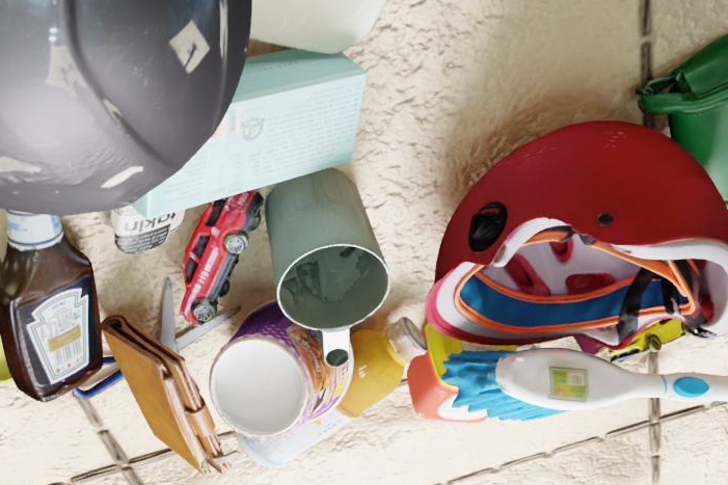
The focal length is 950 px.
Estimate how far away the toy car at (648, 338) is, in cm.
88.2
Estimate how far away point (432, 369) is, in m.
0.829
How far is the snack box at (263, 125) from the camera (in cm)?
64.0
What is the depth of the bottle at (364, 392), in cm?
85.6
